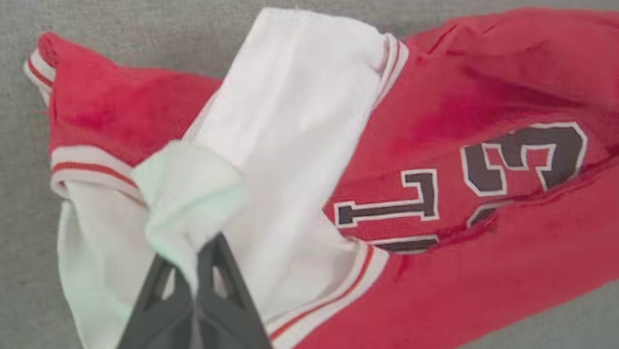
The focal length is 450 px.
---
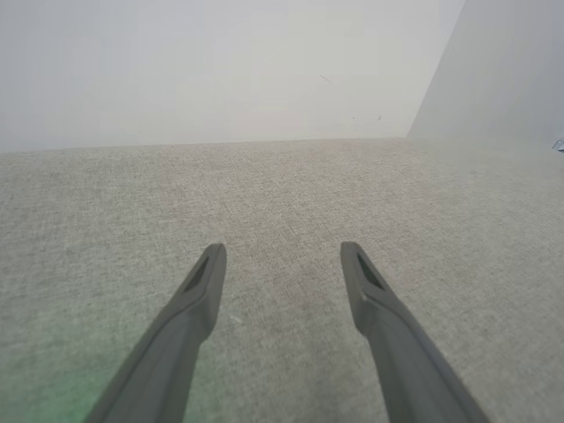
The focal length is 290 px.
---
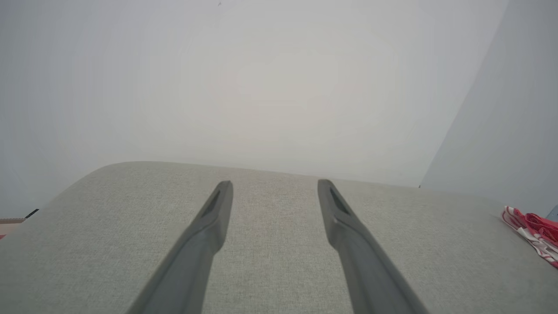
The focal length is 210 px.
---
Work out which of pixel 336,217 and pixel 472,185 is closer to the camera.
pixel 336,217
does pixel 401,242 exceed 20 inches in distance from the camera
no
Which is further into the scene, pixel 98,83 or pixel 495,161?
pixel 495,161
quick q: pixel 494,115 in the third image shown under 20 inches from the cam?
no
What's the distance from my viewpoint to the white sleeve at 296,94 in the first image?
roughly 5.4 inches
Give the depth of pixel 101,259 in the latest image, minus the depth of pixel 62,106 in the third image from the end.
3.3 inches
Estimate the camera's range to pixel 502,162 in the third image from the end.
roughly 10.9 inches
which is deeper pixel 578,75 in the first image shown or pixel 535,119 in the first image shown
pixel 535,119 in the first image shown
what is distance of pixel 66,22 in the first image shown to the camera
roughly 7.4 inches
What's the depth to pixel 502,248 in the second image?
roughly 6.8 inches
